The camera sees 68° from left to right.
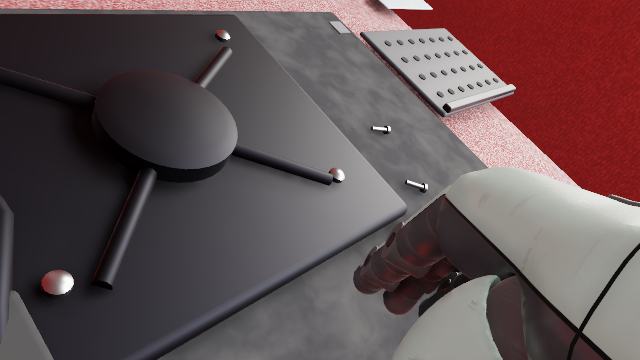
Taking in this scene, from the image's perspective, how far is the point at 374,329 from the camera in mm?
476

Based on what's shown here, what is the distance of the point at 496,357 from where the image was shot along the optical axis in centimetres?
8.0

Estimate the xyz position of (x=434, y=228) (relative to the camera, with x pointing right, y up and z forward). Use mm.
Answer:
(36, -15, 148)

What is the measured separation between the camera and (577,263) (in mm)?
70

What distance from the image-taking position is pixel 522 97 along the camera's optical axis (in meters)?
2.130

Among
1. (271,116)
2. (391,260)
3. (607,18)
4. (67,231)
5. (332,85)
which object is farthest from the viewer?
(607,18)

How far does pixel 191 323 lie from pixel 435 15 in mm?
2228

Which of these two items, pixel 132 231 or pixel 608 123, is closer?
pixel 132 231

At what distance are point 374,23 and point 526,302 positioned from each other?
107.1cm

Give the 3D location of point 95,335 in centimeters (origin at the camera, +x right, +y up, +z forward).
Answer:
(-15.6, -10.8, 33.1)

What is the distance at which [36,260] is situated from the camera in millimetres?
345

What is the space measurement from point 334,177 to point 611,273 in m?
0.496

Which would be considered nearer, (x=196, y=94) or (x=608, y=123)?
(x=196, y=94)

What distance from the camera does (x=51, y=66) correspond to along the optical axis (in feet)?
1.561

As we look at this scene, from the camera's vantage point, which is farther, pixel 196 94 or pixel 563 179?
pixel 563 179

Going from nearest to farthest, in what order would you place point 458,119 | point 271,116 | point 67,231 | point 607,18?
point 67,231
point 271,116
point 458,119
point 607,18

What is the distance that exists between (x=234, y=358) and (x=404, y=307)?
22.7 cm

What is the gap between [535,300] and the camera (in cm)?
7.4

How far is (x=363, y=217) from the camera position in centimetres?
54.6

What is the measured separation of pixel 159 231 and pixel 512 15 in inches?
81.60

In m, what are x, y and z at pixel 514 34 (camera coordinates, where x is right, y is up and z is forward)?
(0.853, 0.638, 2.086)

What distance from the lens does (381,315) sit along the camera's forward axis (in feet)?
1.615

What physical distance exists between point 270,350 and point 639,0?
2012 millimetres
